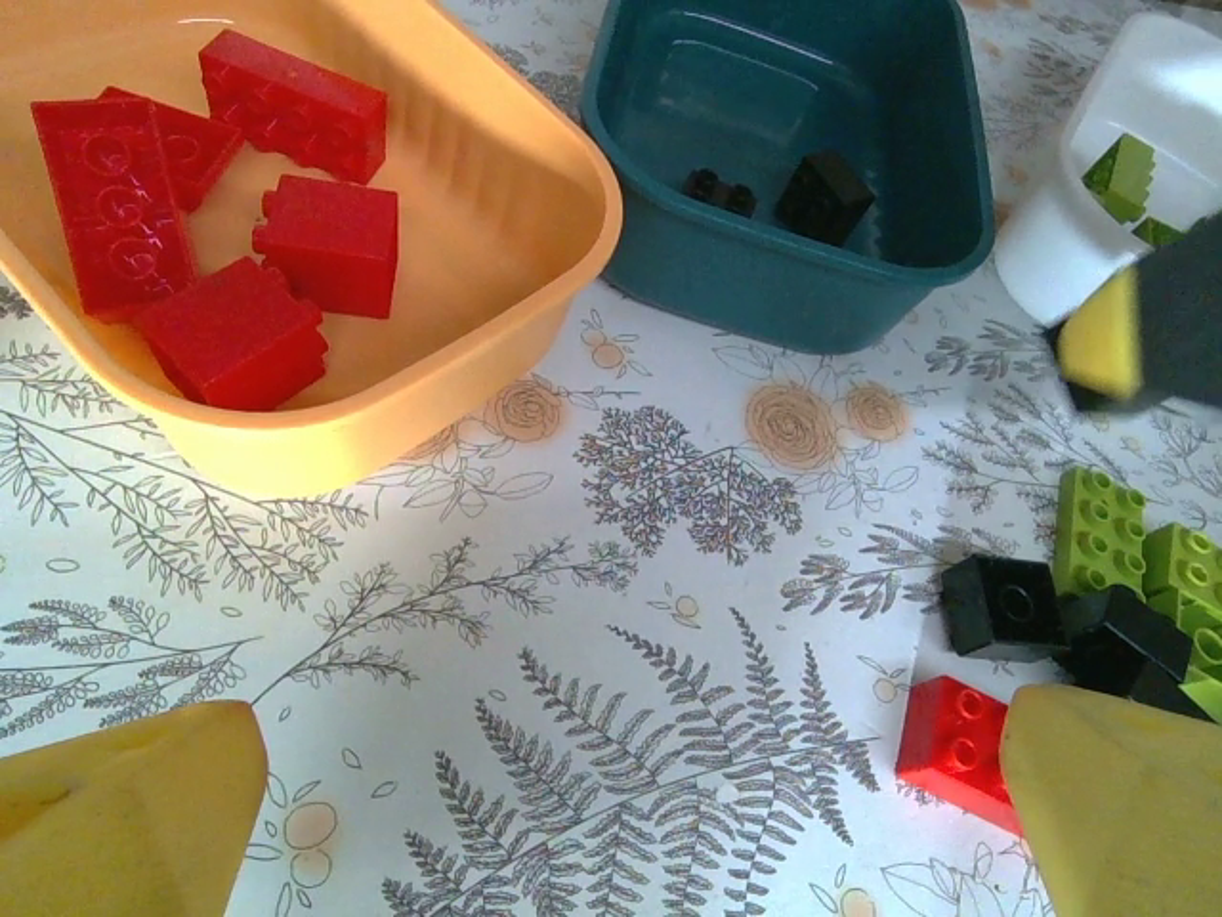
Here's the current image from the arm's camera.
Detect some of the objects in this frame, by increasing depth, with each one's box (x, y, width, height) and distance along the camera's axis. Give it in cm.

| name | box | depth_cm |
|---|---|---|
| red toy brick | [136, 258, 191, 153] | 21.5 |
| red toy brick | [897, 676, 125, 161] | 22.2 |
| red toy brick | [31, 99, 166, 224] | 22.8 |
| red toy brick | [252, 176, 147, 143] | 23.9 |
| black toy brick | [1060, 585, 131, 110] | 24.8 |
| black toy brick | [941, 556, 128, 105] | 24.9 |
| red toy brick | [99, 86, 143, 126] | 25.6 |
| red toy brick | [199, 29, 189, 154] | 27.4 |
| green toy brick | [1144, 523, 78, 86] | 28.6 |
| orange plastic bin | [0, 0, 622, 497] | 28.7 |
| green toy brick | [1052, 468, 94, 130] | 29.6 |
| black toy brick | [682, 168, 74, 50] | 31.5 |
| black toy brick | [775, 151, 99, 95] | 32.3 |
| green toy brick | [1083, 134, 72, 90] | 38.6 |
| dark teal plastic bin | [580, 0, 415, 353] | 39.5 |
| white plastic container | [995, 13, 227, 312] | 44.7 |

